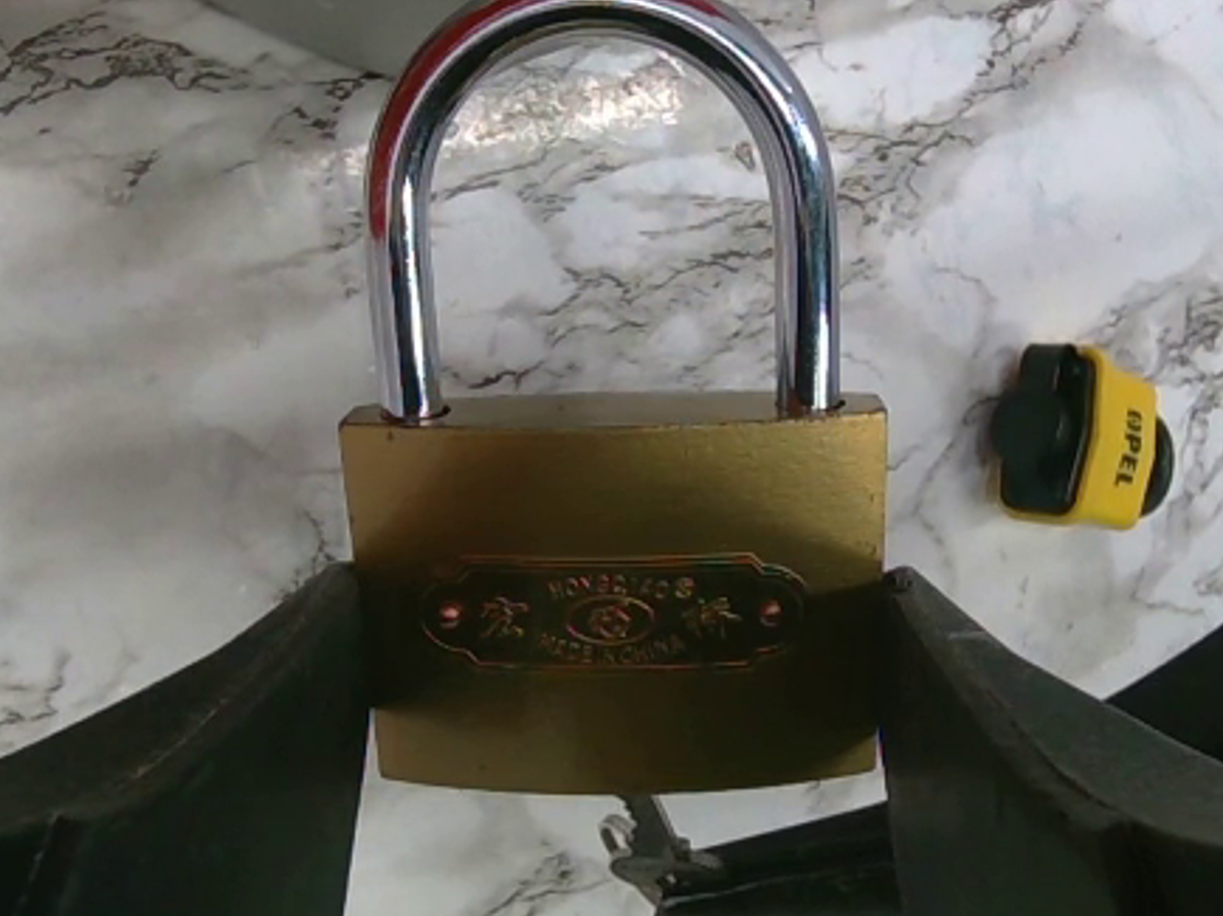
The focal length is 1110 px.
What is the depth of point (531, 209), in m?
0.241
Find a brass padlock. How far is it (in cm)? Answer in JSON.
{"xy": [624, 573], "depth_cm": 13.3}
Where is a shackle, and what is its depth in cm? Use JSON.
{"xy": [517, 23], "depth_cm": 12.4}
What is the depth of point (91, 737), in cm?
8.9
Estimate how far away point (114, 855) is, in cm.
7.4
